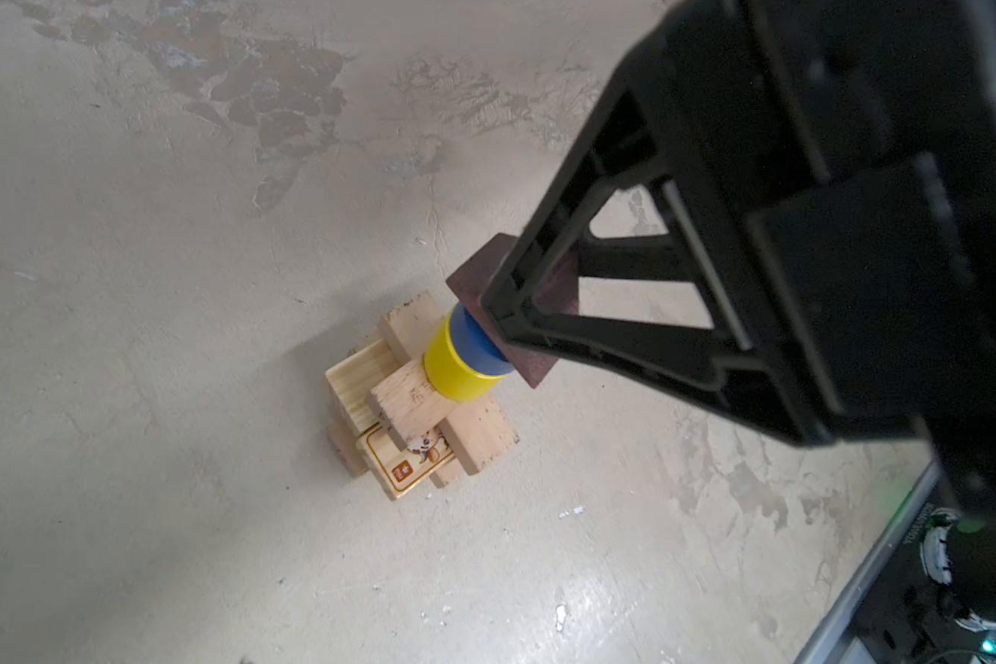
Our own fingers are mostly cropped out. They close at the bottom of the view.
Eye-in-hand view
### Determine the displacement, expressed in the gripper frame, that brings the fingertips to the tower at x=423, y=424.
Left: 1.5 cm, down: 2.0 cm, forward: 10.1 cm.

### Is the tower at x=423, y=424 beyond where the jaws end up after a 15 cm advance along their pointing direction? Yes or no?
No.

